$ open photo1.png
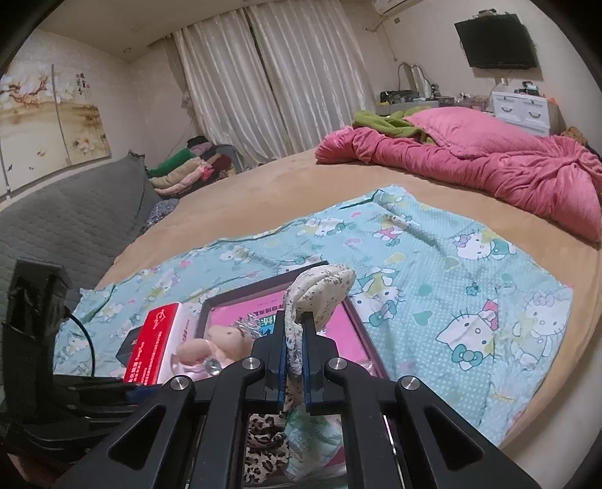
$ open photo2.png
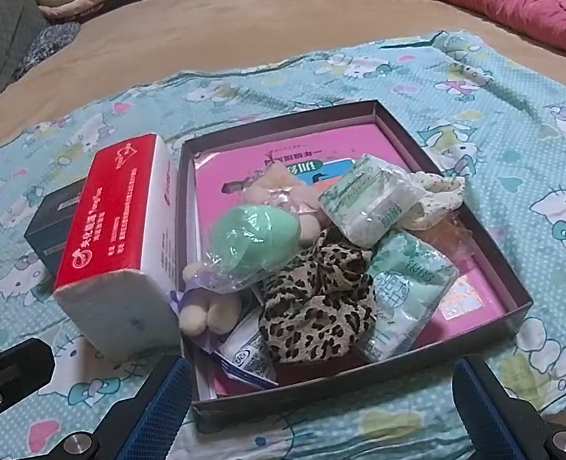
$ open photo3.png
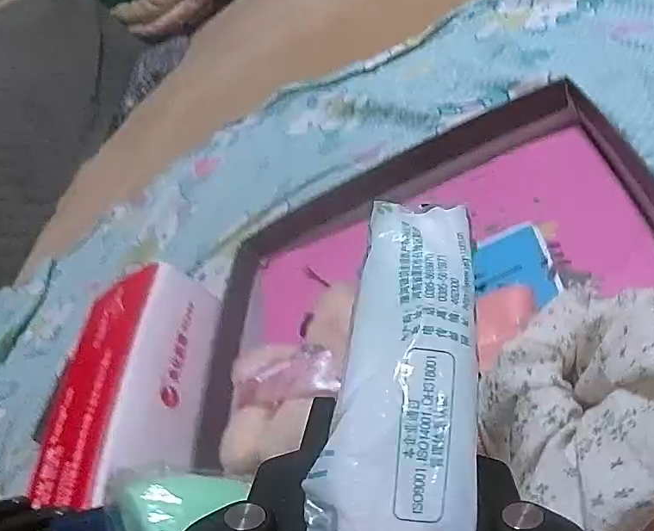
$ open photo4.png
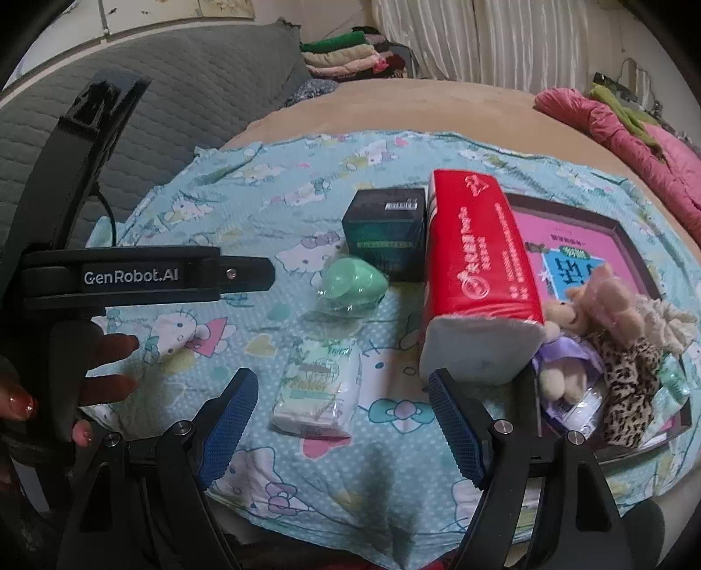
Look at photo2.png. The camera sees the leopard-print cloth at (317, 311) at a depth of 22.2 cm.
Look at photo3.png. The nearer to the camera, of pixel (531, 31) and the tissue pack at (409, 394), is the tissue pack at (409, 394).
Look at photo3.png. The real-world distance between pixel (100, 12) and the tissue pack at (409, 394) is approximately 199.3 cm.
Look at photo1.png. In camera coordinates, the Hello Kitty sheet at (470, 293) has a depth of 25.3 cm.
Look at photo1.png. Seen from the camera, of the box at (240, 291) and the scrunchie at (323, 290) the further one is the box.
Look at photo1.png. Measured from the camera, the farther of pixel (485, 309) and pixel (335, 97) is pixel (335, 97).
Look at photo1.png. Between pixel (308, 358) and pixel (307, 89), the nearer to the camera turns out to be pixel (308, 358).
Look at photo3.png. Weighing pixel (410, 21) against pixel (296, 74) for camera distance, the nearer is pixel (410, 21).
